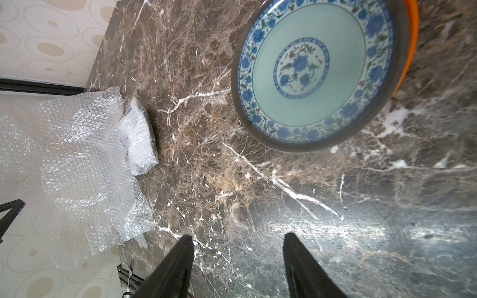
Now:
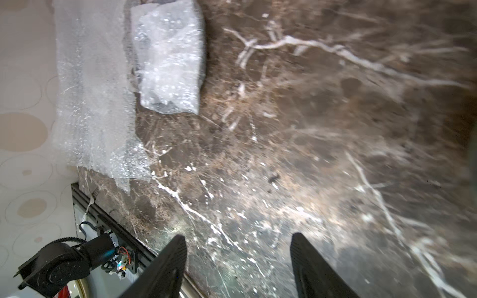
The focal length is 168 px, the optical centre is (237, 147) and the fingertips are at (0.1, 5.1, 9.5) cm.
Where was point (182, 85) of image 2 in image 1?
[143, 150]
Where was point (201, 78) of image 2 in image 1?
[152, 142]
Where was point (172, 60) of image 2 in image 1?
[136, 140]
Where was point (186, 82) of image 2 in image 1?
[145, 147]
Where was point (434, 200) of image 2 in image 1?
[262, 144]
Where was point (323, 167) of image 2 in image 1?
[218, 158]
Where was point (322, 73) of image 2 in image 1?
[197, 108]
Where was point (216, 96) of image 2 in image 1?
[165, 148]
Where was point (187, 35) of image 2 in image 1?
[140, 123]
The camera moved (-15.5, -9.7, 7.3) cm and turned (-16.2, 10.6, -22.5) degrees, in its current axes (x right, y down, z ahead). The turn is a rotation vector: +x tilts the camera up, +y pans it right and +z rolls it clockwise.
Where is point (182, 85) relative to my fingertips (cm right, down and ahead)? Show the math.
Match in image 1: (143, 150)
Lens distortion: small
Corrected for the turn = (143, 150) rotated by (16.2, -10.6, 22.5) degrees = (106, 47)
Disparity in x = 106 - 182 = -76 px
Pixels from centre = 106 - 237 = -131 px
Depth = (focal length * move right - pixels from centre * move ahead) / disparity = (168 * (-15.5) - (-131) * 7.3) / (-76) = (-2604 - (-956.3)) / (-76) = -1647.7 / (-76) = 21.7 cm
Right of the camera: about -7.1 cm
Down from the camera: about -7.5 cm
From the fingertips = (right, down, depth) - fingertips = (-7.1, -7.5, 21.7) - (0.1, 5.1, 9.5) = (-7.2, -12.6, 12.2) cm
Would closing now pinch that exact spot? no
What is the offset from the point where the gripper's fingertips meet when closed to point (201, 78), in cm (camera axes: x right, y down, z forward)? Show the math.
Match in image 1: (152, 142)
Lens distortion: small
Corrected for the turn = (152, 142) rotated by (16.2, -10.6, 22.5) degrees = (120, 43)
Disparity in x = 120 - 201 = -81 px
Pixels from centre = 120 - 237 = -117 px
Depth = (focal length * move right - pixels from centre * move ahead) / disparity = (168 * (-15.5) - (-117) * 7.3) / (-81) = (-2604 - (-854.1)) / (-81) = -1749.9 / (-81) = 21.6 cm
Right of the camera: about -4.7 cm
Down from the camera: about -8.4 cm
From the fingertips = (right, down, depth) - fingertips = (-4.7, -8.4, 21.6) - (0.1, 5.1, 9.5) = (-4.8, -13.5, 12.1) cm
Would closing now pinch that exact spot? no
